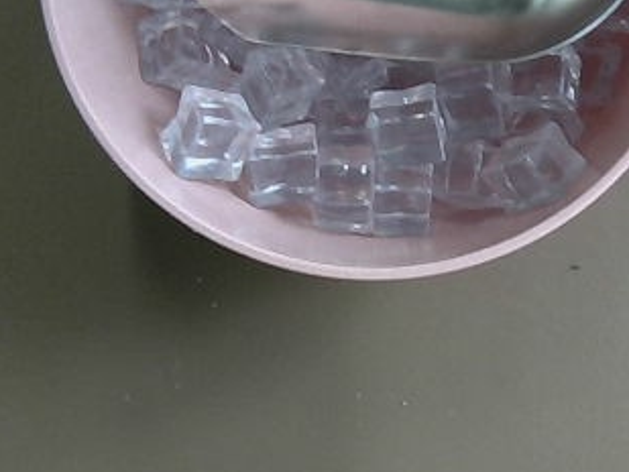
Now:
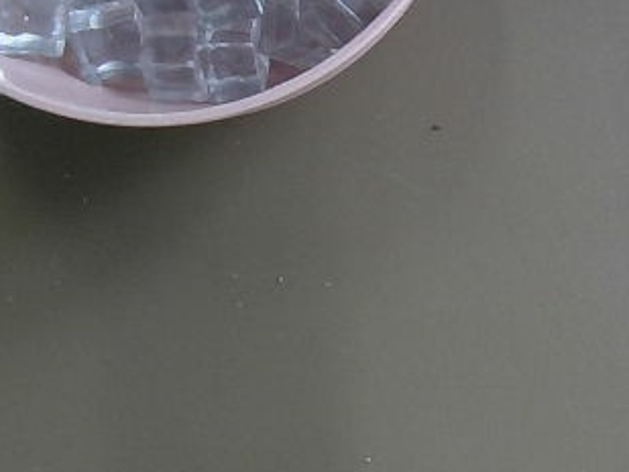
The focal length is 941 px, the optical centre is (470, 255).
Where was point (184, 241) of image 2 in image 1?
[310, 355]
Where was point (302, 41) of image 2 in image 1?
[480, 191]
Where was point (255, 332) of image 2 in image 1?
[373, 454]
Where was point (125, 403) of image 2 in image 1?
out of view
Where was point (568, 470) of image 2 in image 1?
out of view
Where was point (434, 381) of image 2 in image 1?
out of view
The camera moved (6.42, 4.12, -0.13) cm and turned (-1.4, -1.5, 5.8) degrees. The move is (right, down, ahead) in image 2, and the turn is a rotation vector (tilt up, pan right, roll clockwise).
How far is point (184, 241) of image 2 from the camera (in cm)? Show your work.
Match in image 1: (310, 355)
Lens distortion: small
Without the rotation = (310, 355) rotated by (1.4, 1.5, -5.8) degrees = (345, 346)
Parallax in x = 345 - 184 = 161 px
Pixels from centre = 345 - 470 = -125 px
Depth = (focal length * move right - pixels from centre * move ahead) / parallax = (941 * 6.42 - (-125) * (-0.13)) / 161 = (6041.22 - 16.25) / 161 = 6024.97 / 161 = 37.4 cm
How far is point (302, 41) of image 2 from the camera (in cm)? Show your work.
Match in image 1: (480, 191)
Lens distortion: small
Without the rotation = (480, 191) rotated by (1.4, 1.5, -5.8) degrees = (497, 166)
Parallax in x = 497 - 302 = 195 px
Pixels from centre = 497 - 470 = 27 px
Depth = (focal length * move right - pixels from centre * move ahead) / parallax = (941 * 6.42 - 27 * (-0.13)) / 195 = (6041.22 - (-3.51)) / 195 = 6044.73 / 195 = 31.0 cm
